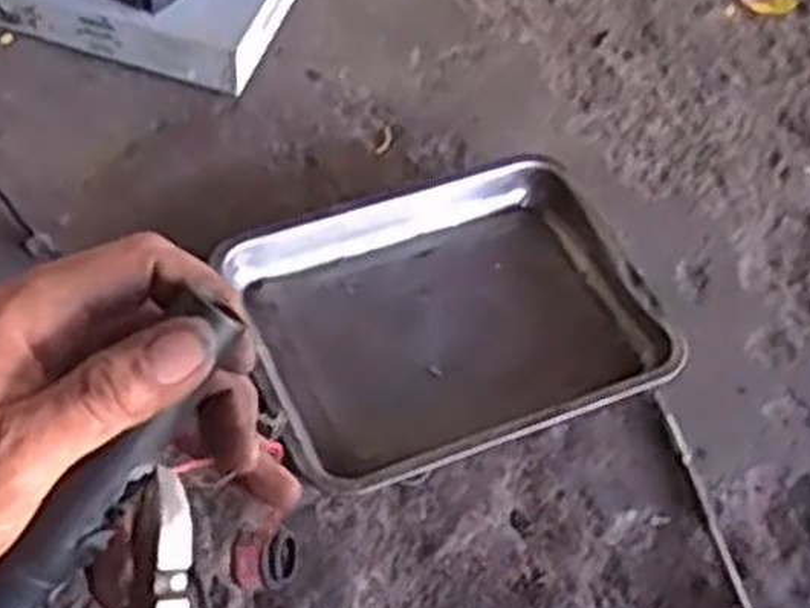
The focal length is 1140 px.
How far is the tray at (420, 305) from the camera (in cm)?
99.1
